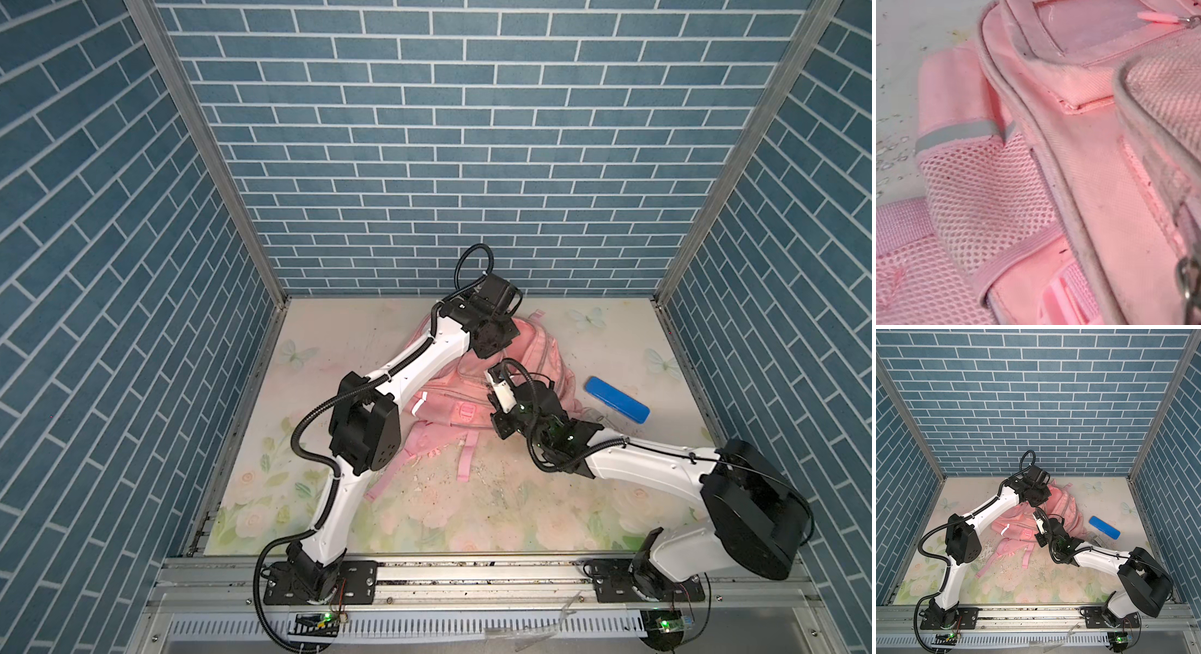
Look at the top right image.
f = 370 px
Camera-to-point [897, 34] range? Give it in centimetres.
38.2 cm
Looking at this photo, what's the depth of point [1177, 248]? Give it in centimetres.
10.4 cm
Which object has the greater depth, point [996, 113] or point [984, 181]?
Point [996, 113]
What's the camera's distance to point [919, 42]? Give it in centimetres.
37.1 cm
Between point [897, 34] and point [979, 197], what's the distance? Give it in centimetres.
23.9 cm
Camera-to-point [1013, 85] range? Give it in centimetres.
20.1 cm
